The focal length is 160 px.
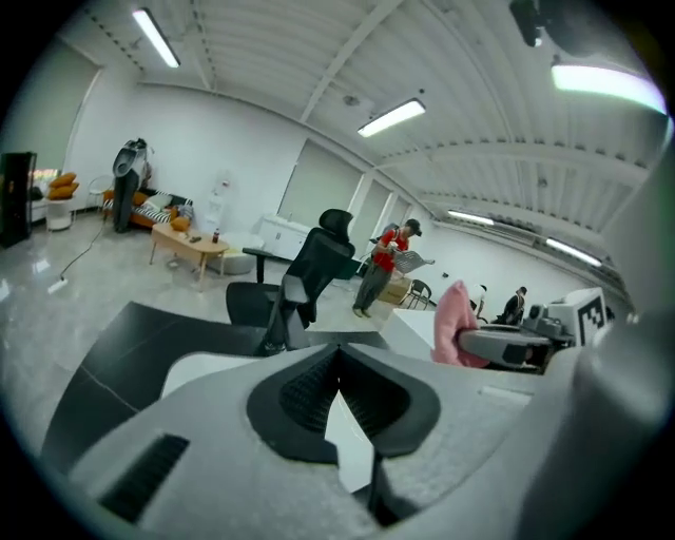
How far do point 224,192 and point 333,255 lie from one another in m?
2.620

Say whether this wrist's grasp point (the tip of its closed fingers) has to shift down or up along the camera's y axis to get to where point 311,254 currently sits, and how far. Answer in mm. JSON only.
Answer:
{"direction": "up", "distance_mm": 135}

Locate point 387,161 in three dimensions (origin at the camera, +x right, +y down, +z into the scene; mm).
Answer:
(1129, -2358, 3156)

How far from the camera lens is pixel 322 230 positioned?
122.4 centimetres

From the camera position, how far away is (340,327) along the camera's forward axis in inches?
75.02

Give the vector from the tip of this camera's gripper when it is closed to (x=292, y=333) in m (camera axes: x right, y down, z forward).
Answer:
(-0.089, 0.069, 0.155)

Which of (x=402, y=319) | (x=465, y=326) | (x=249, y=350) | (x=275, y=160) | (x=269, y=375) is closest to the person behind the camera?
(x=269, y=375)

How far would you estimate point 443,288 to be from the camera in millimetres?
4692

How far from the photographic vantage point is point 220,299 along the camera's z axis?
143.7 centimetres

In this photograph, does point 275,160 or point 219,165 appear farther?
point 275,160

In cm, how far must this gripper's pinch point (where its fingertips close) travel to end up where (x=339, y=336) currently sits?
42.1

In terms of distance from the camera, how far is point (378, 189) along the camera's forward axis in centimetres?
400.6

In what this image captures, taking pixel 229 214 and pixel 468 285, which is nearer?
pixel 229 214

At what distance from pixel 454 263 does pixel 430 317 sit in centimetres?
413.8

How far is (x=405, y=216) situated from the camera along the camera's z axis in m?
4.692

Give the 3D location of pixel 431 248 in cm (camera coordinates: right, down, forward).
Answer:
(339.1, -62.0, 524.1)

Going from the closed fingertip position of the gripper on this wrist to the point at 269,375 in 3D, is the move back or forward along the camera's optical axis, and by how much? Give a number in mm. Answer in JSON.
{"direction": "back", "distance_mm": 52}

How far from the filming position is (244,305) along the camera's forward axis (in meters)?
0.910

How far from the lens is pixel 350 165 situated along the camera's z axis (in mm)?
3455

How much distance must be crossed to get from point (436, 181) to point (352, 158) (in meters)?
2.052

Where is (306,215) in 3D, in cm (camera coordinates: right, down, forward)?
(-70.5, -112.1, 344.3)

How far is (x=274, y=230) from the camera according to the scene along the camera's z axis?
8.917 ft

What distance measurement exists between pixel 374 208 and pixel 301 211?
2.045m

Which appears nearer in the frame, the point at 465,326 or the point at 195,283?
the point at 465,326

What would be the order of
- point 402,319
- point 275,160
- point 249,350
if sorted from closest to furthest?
point 249,350 → point 402,319 → point 275,160

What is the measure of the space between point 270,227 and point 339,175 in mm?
2035

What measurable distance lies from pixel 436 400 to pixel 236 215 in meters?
3.449
